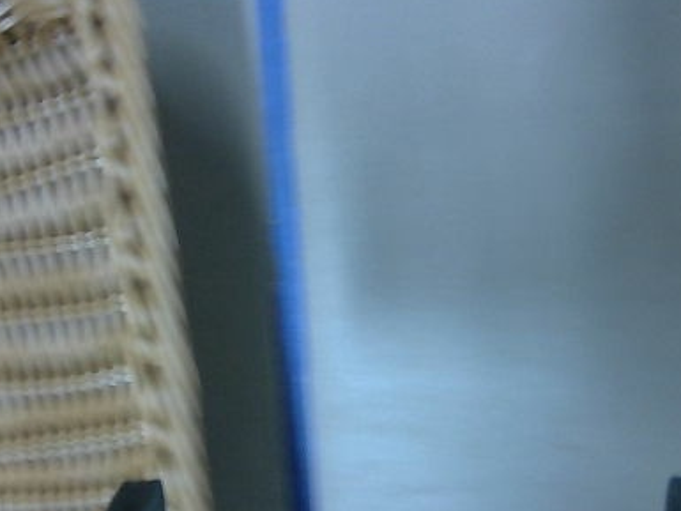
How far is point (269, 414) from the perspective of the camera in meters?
0.281

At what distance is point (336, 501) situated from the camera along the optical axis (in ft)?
0.907

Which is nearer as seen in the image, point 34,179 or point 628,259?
point 628,259

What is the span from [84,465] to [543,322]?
0.163m

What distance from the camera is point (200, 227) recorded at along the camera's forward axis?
0.283 m

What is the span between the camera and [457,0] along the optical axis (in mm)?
267

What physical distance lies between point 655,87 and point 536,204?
50mm

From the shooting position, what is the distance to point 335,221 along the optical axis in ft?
0.900

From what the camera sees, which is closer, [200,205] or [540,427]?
[540,427]

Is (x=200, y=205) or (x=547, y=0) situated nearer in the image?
(x=547, y=0)

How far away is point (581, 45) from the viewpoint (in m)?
0.260

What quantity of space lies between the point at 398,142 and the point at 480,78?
0.107 feet

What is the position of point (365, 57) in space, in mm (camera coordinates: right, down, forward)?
(8, -64, 273)

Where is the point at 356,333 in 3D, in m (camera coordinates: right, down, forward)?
(0.005, 0.026, 0.274)

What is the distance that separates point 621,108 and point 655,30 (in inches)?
0.99

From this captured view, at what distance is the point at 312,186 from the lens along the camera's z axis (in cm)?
27.6

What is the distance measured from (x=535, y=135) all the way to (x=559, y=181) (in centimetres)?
1.7

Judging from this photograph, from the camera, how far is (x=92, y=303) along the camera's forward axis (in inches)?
11.13

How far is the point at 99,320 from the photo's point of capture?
28.2 cm

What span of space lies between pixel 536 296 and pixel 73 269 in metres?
0.155

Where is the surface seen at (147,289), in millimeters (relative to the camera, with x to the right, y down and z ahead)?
(-52, 9, 226)
